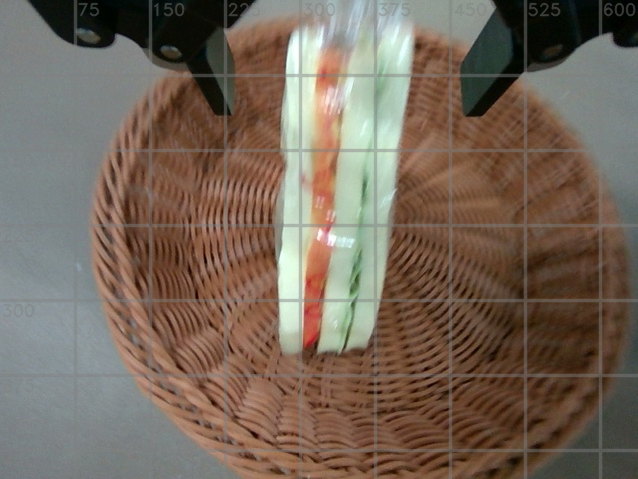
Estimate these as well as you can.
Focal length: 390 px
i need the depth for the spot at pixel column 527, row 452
The z-distance from the camera to the spot at pixel column 527, row 452 is 17.1 cm.
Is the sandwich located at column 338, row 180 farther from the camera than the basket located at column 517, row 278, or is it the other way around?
Of the sandwich located at column 338, row 180 and the basket located at column 517, row 278, the more distant from the viewpoint is the basket.
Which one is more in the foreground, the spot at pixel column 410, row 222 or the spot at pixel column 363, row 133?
Between the spot at pixel column 410, row 222 and the spot at pixel column 363, row 133, the one more in the foreground is the spot at pixel column 363, row 133.
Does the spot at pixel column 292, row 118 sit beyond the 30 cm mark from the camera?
nope
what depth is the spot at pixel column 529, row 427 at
The spot at pixel column 529, row 427 lies at roughly 17.9 cm from the camera.
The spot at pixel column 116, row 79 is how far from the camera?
The spot at pixel column 116, row 79 lies at roughly 29.8 cm from the camera.
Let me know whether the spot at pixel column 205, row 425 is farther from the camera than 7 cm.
yep
